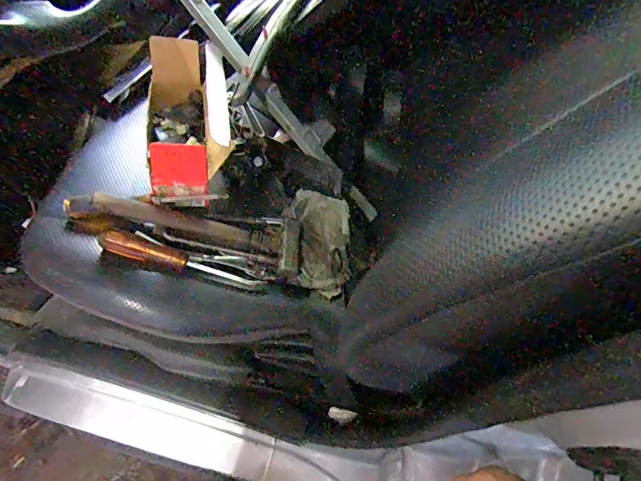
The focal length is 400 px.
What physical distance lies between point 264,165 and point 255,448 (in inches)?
16.35

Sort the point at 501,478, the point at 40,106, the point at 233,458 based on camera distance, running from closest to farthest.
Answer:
the point at 501,478, the point at 40,106, the point at 233,458

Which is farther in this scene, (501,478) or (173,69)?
(173,69)

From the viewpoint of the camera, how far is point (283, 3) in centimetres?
58.4

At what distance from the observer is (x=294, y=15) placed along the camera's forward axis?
57.4cm

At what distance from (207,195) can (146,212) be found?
8.1 cm

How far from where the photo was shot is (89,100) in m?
0.596

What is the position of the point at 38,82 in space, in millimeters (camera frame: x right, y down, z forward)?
(-345, -194, 489)

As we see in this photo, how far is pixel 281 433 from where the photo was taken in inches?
22.58

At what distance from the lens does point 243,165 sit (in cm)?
58.4

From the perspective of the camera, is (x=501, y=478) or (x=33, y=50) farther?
(x=33, y=50)

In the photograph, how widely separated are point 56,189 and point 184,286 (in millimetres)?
328

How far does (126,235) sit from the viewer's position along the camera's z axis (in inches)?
19.58

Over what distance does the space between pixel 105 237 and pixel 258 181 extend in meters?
0.215

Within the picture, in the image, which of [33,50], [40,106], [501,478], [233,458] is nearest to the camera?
[501,478]

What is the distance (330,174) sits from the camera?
57.4cm

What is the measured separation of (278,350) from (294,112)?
34.0cm

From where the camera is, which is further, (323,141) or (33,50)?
(323,141)

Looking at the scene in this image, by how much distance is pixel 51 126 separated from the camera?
568 millimetres

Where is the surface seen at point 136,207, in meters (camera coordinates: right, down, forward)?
(-0.238, -0.043, 0.518)

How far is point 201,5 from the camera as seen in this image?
52.3cm

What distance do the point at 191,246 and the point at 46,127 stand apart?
276mm

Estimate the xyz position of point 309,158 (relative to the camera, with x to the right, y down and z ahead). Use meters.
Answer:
(-0.016, -0.121, 0.586)
